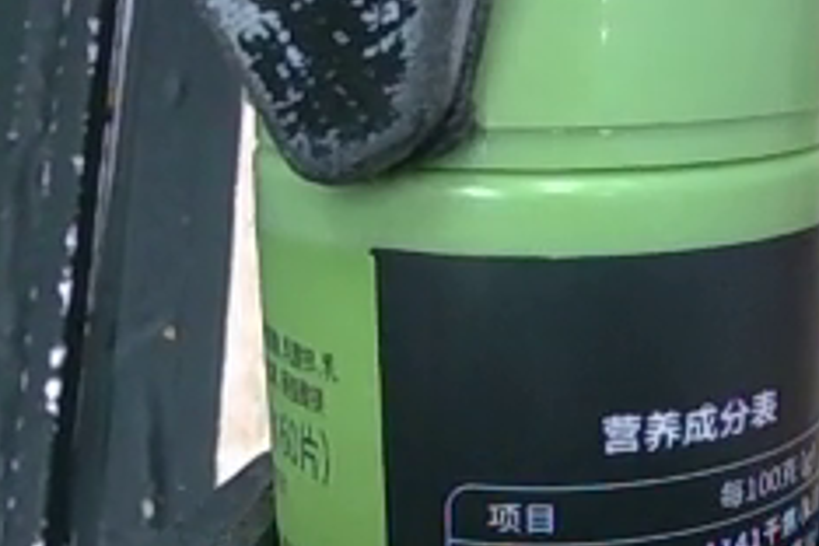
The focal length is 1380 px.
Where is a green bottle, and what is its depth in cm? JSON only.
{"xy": [547, 341], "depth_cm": 9.8}
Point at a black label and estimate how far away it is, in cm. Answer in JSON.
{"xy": [600, 421], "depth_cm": 10.0}
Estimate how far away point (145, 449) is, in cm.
33.9
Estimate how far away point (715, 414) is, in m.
0.103
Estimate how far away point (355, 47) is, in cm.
8.6
